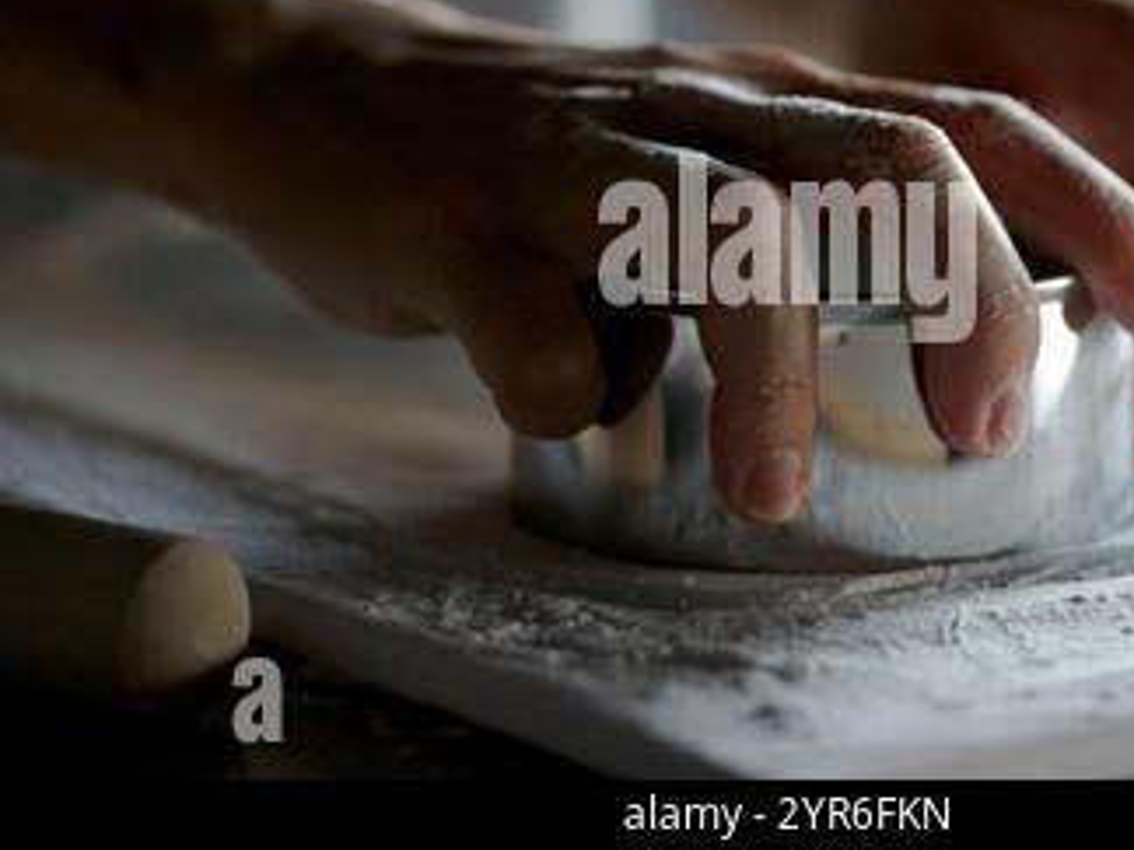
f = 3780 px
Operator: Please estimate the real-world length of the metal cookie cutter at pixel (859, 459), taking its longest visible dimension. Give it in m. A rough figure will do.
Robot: 0.10
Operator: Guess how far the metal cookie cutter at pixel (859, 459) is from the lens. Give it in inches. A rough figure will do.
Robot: 23
